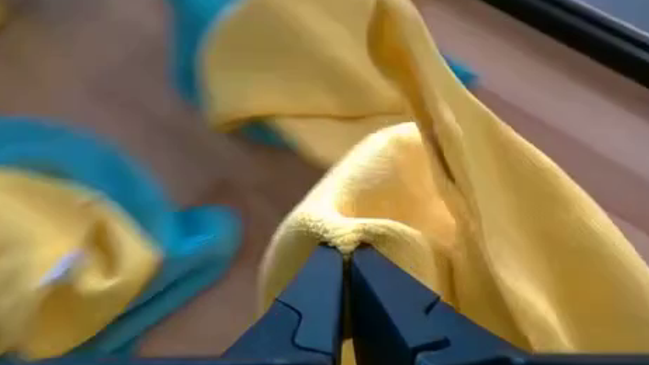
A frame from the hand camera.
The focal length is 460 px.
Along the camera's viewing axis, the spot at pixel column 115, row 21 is 39.0cm out.
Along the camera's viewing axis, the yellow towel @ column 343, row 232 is 10.5cm out.
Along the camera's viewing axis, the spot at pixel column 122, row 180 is 30.5cm out.
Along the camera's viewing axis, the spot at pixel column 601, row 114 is 31.6cm out.
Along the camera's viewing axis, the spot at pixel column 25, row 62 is 38.0cm out.
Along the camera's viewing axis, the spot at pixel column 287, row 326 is 6.6cm out.
